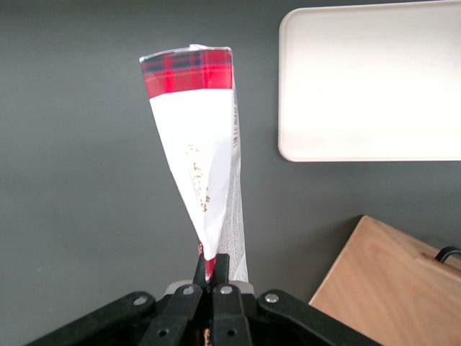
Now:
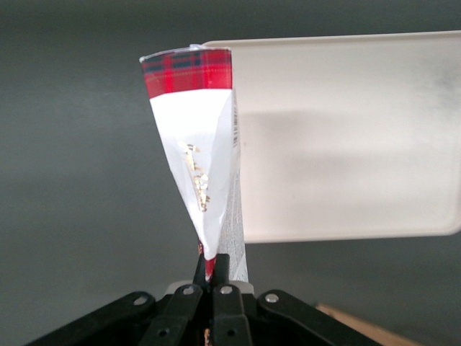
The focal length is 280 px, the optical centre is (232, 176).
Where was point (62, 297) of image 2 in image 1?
[172, 203]
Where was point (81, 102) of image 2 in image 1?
hidden
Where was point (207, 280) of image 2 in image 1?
on the gripper
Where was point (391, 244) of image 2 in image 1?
[425, 169]
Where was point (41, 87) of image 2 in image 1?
[170, 44]
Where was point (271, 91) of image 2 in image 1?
[339, 47]
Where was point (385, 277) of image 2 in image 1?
[418, 196]
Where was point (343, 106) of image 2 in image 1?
[395, 59]
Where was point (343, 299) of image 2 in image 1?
[384, 212]
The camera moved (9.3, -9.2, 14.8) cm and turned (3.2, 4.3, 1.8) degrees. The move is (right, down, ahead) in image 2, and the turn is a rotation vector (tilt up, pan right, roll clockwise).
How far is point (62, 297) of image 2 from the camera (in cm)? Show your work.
Match in image 1: (172, 203)
Lens distortion: small
With the camera's turn undone = (172, 203) rotated by (-3.2, -4.3, -1.8) degrees = (150, 222)
Parallax in x = 150 − 62 = 88 px
Pixels from centre = 150 − 232 = -82 px
Depth = (focal length × move right − pixels from centre × move ahead) / parallax = (280 × 9.3 − (-82) × 14.8) / 88 = (2604 − (-1213.6)) / 88 = 3817.6 / 88 = 43.4 cm
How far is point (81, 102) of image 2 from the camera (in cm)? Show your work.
Match in image 1: hidden, so can't triangulate
Depth ≈ 36.9 cm
